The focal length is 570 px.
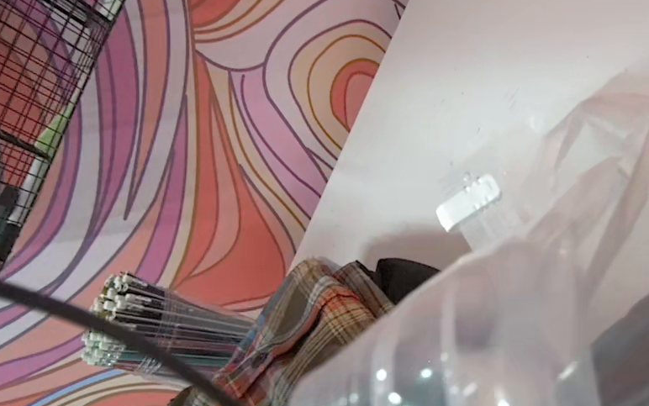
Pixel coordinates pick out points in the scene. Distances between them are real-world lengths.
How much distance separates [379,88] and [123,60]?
0.909 feet

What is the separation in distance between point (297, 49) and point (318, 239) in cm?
24.1

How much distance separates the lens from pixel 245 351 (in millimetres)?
450

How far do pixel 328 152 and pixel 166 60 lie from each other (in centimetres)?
21.1

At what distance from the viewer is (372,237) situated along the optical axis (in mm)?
612

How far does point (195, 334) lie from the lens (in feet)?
1.951

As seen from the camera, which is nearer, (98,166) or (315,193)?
(98,166)

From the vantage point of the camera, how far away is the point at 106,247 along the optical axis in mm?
737

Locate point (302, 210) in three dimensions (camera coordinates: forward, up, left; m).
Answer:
(0.826, -0.014, 0.023)

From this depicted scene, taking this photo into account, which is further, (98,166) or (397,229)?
(98,166)

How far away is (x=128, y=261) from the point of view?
0.746 metres

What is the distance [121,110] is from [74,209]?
0.113 meters

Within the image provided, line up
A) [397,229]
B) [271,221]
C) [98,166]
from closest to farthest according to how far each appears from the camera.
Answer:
[397,229] < [98,166] < [271,221]

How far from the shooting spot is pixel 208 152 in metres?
0.772

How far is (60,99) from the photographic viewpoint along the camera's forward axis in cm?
63.2

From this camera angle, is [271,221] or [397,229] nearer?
[397,229]

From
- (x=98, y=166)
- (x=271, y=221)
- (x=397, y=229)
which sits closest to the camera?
(x=397, y=229)

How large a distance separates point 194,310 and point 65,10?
28.2 cm

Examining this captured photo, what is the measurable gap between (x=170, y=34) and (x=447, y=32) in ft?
1.020

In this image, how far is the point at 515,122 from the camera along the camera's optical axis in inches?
19.59

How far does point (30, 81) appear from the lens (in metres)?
0.645

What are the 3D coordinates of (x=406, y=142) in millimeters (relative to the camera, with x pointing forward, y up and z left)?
(641, 61, -93)

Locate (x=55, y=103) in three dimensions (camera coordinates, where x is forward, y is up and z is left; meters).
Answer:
(0.635, 0.076, 0.233)
